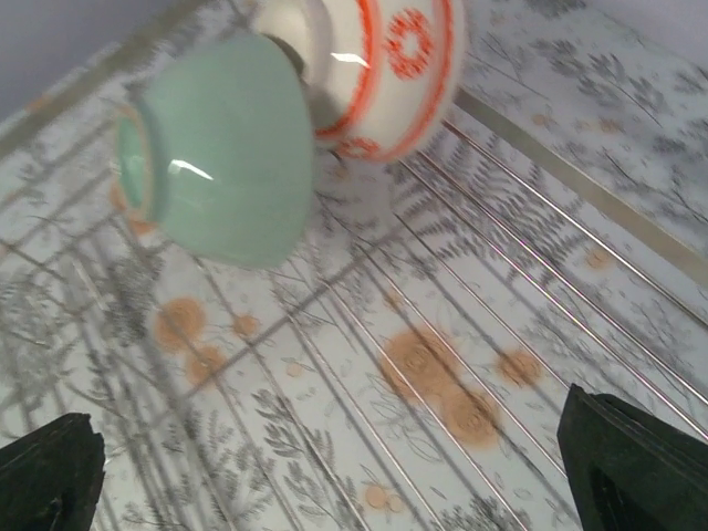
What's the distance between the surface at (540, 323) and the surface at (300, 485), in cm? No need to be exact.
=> 17
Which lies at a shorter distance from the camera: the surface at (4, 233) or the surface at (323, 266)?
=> surface at (323, 266)
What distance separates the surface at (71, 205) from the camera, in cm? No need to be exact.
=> 41
